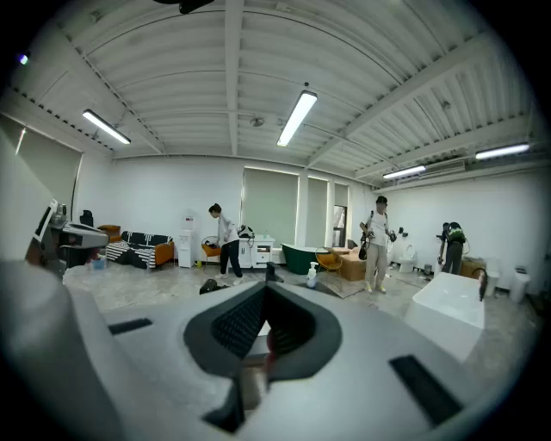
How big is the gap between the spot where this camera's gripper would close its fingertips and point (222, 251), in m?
2.366

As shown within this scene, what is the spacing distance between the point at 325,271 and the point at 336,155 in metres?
2.939

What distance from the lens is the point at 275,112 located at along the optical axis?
5.492ft

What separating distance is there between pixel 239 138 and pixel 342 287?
3669 mm

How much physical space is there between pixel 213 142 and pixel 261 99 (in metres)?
1.568

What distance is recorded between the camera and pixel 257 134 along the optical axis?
7.577 feet

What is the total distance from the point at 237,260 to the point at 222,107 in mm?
2539

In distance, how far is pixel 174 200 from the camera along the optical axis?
8.795 ft

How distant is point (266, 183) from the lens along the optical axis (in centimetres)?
329.1

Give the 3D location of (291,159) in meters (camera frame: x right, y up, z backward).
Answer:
(0.593, 1.541, -3.113)

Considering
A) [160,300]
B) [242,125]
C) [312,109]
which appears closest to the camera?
[160,300]

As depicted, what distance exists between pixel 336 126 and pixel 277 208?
2.253m

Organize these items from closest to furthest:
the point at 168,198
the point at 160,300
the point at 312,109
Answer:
the point at 160,300 → the point at 312,109 → the point at 168,198

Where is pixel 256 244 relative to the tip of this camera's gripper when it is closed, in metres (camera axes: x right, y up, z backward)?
(-0.247, -0.456, -2.570)

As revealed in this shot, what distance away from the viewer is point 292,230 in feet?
11.328

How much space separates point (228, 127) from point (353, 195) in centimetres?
409.9

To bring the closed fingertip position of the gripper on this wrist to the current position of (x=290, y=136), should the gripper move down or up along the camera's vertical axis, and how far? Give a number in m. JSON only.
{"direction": "up", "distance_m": 1.380}

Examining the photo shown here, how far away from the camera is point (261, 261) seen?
270.6 cm

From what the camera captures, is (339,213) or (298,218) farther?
(339,213)

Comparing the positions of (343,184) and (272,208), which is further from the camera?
(343,184)

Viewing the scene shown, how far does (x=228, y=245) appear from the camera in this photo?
2169 mm

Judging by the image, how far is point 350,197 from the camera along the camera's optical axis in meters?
3.838

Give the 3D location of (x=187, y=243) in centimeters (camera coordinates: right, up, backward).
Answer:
(-175.7, -50.9, -253.2)

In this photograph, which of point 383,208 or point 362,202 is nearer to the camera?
point 383,208

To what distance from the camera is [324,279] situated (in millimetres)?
2562

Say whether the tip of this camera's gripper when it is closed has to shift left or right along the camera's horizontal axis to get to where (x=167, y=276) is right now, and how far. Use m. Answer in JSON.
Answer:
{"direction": "left", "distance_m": 1.906}

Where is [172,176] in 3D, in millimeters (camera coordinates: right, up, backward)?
(-2327, 1069, -2655)
